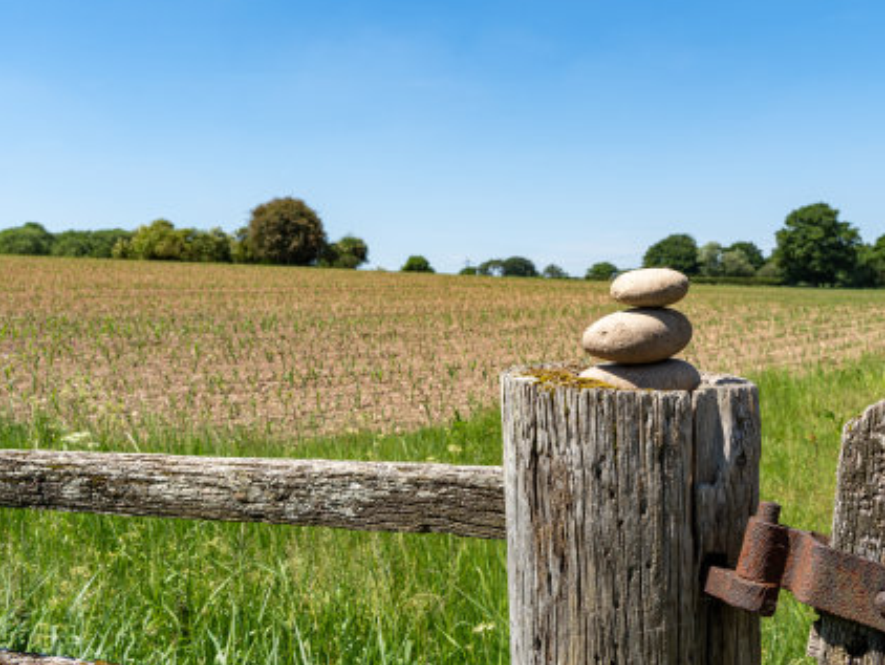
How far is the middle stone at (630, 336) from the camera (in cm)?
161.0
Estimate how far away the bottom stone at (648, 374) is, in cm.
158.6
